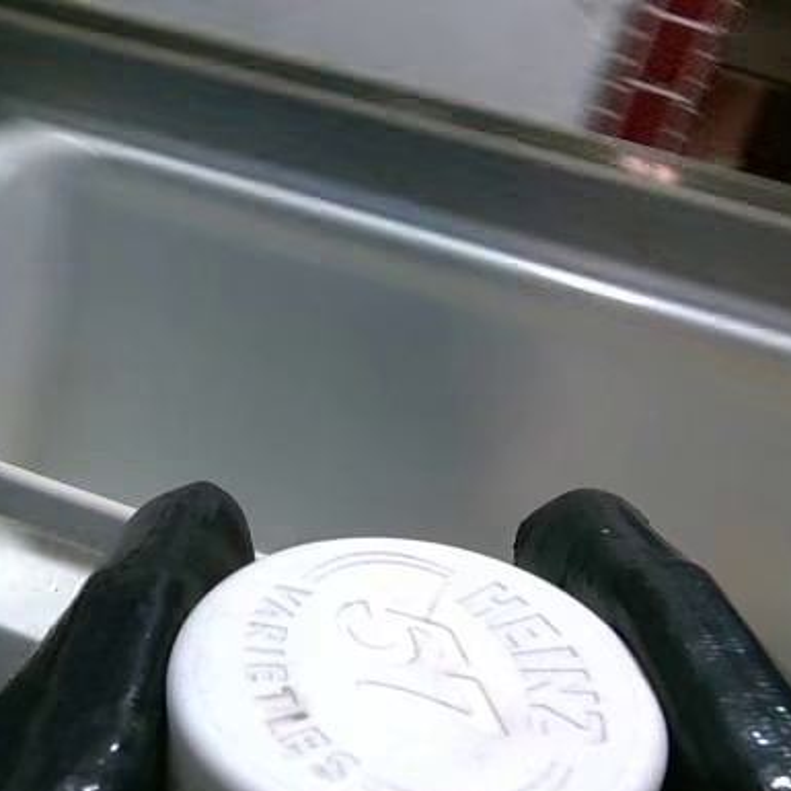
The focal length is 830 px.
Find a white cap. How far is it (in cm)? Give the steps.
Location: (418, 744)
Edges: (171, 760), (664, 760)
Span in the image = 664 - 171 = 493 px
True span ≈ 3.5 cm
Depth = focal length × true span / span in the image = 830 × 3.5 / 493 = 5.9 cm
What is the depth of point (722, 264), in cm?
25.4
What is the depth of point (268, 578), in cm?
7.1
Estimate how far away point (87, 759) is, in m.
0.055
